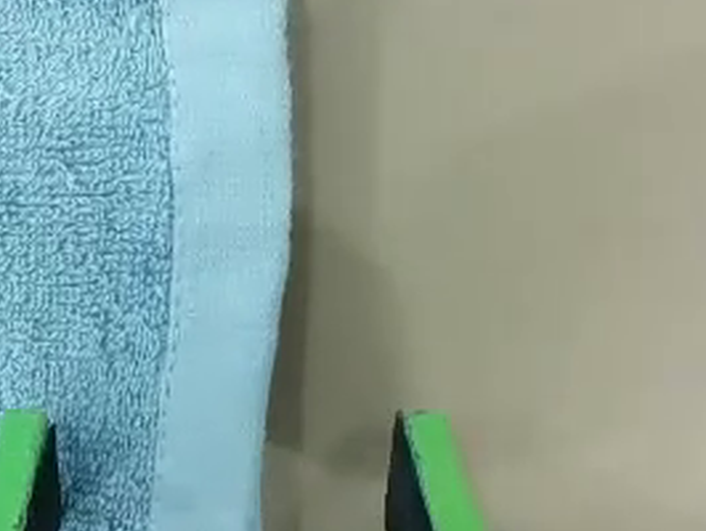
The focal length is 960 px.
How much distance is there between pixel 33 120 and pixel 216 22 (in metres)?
0.03

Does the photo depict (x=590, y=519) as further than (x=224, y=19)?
Yes

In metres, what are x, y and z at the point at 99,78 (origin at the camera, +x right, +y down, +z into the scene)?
(-0.038, -0.028, 0.139)

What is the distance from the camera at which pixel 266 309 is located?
148 millimetres

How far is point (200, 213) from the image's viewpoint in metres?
0.14

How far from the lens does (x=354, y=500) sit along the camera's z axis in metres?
0.17

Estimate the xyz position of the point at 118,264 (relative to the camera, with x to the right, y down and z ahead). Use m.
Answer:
(-0.036, 0.000, 0.147)

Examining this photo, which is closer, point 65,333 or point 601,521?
point 65,333

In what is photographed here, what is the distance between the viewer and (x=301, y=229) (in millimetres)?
154

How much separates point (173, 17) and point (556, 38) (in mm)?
59

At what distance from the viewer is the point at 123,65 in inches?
5.45

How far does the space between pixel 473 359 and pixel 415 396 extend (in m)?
0.01

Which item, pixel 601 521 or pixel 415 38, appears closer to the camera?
pixel 415 38

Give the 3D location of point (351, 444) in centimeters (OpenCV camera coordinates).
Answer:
(0.0, 3.1, 16.7)

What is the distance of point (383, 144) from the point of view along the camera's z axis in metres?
0.15

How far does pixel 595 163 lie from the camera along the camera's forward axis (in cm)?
15.1

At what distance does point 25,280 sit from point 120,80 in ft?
0.12

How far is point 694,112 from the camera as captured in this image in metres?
0.15

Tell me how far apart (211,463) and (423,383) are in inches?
1.50

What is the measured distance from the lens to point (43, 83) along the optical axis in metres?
0.14

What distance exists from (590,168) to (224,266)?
6.0cm
